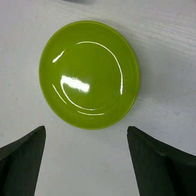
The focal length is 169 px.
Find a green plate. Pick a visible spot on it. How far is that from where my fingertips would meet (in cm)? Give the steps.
Where the fingertips would meet: pixel (85, 130), depth: about 14.9 cm
Green plate: pixel (88, 73), depth: about 24.2 cm
Forward = object depth - fingertip depth = 24.2 - 14.9 = 9.3 cm
Right of the fingertips: about 0.2 cm
Down from the fingertips: about -6.8 cm
Distance = sqrt(forward^2 + right^2 + down^2) = sqrt(9.3^2 + 0.2^2 + (-6.8)^2) = 11.5 cm
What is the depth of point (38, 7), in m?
0.249
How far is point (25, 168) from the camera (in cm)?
10.1
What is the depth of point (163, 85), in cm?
21.5
